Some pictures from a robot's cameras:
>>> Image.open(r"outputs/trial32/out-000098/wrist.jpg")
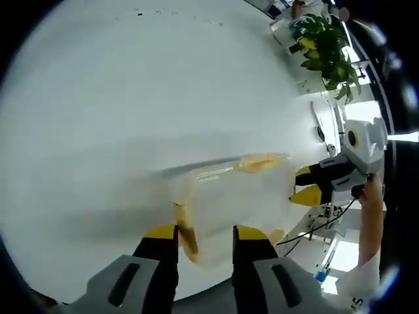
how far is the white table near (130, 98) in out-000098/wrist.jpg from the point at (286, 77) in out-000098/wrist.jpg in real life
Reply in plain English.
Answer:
The Euclidean distance from the point at (286, 77) in out-000098/wrist.jpg to the white table near (130, 98) in out-000098/wrist.jpg measures 0.446 meters.
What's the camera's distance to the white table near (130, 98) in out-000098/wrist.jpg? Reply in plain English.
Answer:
The camera sees the white table near (130, 98) in out-000098/wrist.jpg at a depth of 0.147 meters.
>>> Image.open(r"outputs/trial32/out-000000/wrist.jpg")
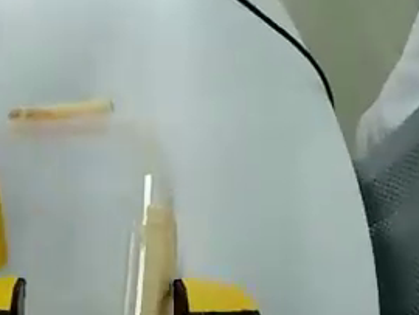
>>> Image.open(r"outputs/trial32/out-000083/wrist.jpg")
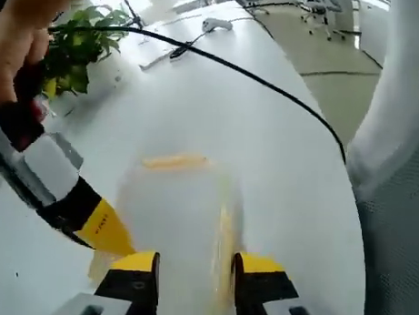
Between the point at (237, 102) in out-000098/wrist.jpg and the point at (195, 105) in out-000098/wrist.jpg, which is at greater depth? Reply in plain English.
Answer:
Ranking the point at (237, 102) in out-000098/wrist.jpg and the point at (195, 105) in out-000098/wrist.jpg by depth, the farther comes out as the point at (237, 102) in out-000098/wrist.jpg.
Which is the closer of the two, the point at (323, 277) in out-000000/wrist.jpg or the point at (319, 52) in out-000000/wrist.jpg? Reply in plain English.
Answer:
Between the point at (323, 277) in out-000000/wrist.jpg and the point at (319, 52) in out-000000/wrist.jpg, the lens is nearest to the point at (323, 277) in out-000000/wrist.jpg.
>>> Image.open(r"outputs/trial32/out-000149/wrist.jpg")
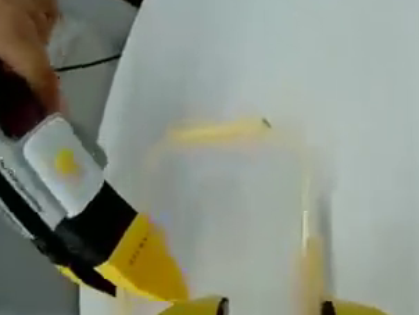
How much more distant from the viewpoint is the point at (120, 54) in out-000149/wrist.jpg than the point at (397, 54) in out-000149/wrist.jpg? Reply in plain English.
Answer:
The point at (120, 54) in out-000149/wrist.jpg is farther from the camera than the point at (397, 54) in out-000149/wrist.jpg by 0.188 meters.
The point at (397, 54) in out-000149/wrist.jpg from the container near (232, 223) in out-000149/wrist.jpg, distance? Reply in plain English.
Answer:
From the point at (397, 54) in out-000149/wrist.jpg to the container near (232, 223) in out-000149/wrist.jpg it is 0.192 meters.
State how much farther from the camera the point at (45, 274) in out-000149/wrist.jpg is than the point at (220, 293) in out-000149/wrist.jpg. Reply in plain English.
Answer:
The point at (45, 274) in out-000149/wrist.jpg is farther from the camera than the point at (220, 293) in out-000149/wrist.jpg by 0.060 meters.
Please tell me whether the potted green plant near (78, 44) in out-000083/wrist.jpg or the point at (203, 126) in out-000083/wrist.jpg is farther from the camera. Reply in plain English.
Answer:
Comparing how far the potted green plant near (78, 44) in out-000083/wrist.jpg and the point at (203, 126) in out-000083/wrist.jpg are from the camera, the farther is the potted green plant near (78, 44) in out-000083/wrist.jpg.
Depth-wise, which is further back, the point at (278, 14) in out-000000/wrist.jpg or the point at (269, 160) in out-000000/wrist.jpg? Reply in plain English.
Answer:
Between the point at (269, 160) in out-000000/wrist.jpg and the point at (278, 14) in out-000000/wrist.jpg, the one that lies farther from the camera is the point at (278, 14) in out-000000/wrist.jpg.
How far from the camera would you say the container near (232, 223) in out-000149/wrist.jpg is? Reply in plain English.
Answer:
From the lens, the container near (232, 223) in out-000149/wrist.jpg is about 0.214 meters away.
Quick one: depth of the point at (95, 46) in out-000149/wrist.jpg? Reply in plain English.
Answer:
Measured from the camera, the point at (95, 46) in out-000149/wrist.jpg is 0.360 meters away.
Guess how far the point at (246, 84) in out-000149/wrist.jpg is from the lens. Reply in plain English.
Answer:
Measured from the camera, the point at (246, 84) in out-000149/wrist.jpg is 0.250 meters away.
